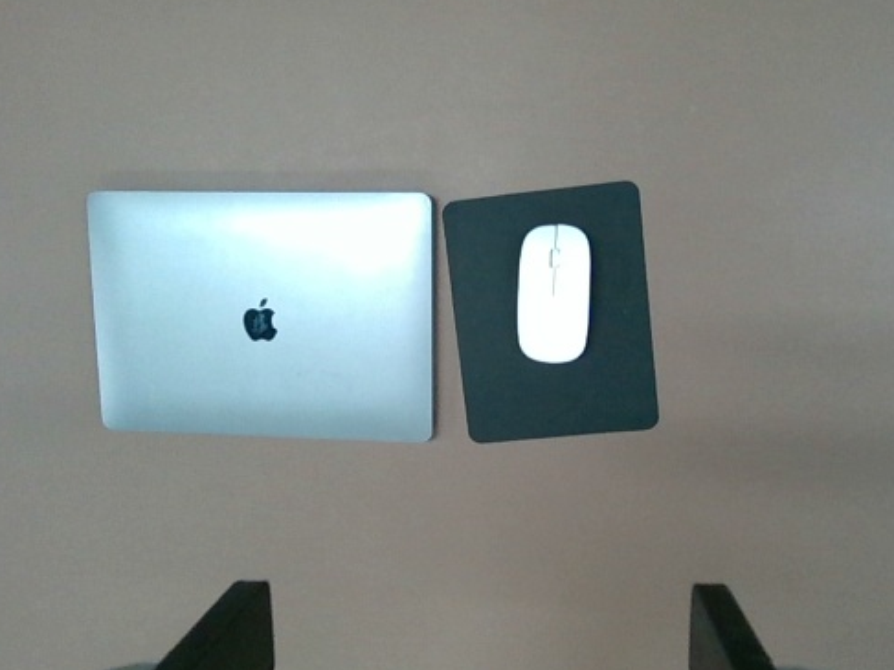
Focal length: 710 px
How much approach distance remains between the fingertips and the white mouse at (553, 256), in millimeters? About 421 mm, forward only.
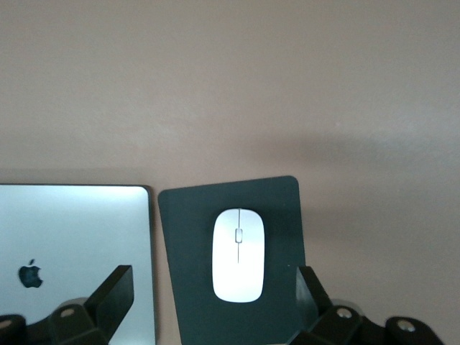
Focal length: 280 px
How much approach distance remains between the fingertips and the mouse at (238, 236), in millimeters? About 141 mm, forward only.
